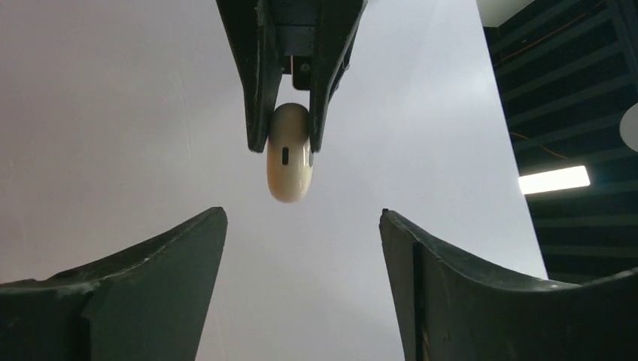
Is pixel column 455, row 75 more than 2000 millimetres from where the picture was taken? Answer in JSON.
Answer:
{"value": false}
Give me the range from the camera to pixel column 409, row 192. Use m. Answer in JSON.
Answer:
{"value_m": 0.61}
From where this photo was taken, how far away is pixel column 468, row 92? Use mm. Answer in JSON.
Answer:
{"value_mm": 711}
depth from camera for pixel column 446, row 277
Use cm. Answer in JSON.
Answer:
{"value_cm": 7}
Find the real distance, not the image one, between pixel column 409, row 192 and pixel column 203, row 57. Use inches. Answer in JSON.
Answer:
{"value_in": 17}
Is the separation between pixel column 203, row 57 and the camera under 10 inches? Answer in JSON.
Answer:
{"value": false}
